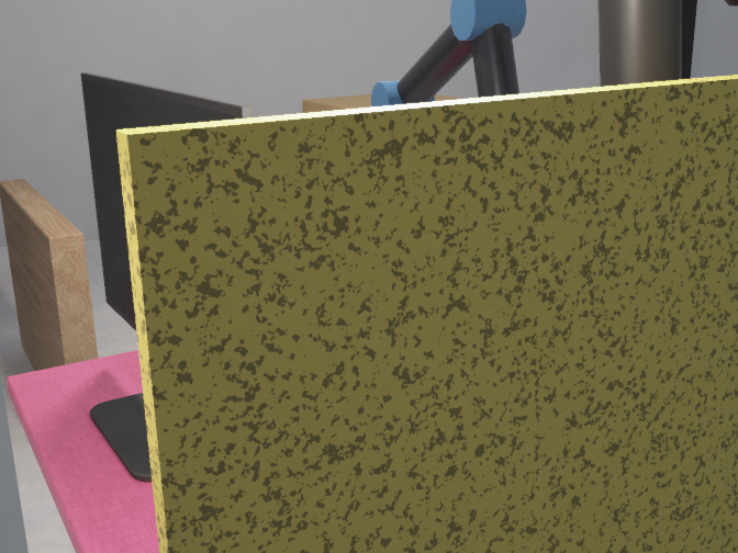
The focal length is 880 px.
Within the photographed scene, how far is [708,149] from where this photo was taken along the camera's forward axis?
23.68 inches

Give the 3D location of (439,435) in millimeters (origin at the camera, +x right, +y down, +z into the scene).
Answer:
(44, 98, 545)

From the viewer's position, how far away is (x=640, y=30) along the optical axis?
0.88 metres

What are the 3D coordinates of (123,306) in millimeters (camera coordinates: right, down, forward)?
(-335, 41, 1187)

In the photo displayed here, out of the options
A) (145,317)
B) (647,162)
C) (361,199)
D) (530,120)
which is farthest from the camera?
(647,162)

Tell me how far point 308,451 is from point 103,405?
2.309 ft

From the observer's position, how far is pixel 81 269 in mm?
2170

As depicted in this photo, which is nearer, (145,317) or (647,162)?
(145,317)

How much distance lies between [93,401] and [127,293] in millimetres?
152

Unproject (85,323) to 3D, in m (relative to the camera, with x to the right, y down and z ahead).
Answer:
(-0.722, 0.119, 2.209)

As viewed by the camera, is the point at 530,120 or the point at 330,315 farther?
the point at 530,120

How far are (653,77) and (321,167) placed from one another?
56.2 cm

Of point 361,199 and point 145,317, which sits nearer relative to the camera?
point 145,317

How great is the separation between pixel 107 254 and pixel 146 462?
0.35 metres

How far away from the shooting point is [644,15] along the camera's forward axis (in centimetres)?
87.7

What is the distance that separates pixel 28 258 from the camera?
249.4 cm

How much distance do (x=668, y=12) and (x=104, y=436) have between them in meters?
0.79

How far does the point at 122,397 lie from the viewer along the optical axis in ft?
3.77

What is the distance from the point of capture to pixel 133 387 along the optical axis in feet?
3.94

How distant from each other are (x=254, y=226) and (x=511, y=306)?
7.26 inches

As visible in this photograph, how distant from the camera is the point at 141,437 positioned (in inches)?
41.01

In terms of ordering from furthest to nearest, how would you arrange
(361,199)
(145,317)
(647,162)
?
(647,162)
(361,199)
(145,317)

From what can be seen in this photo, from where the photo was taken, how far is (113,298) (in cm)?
122.6
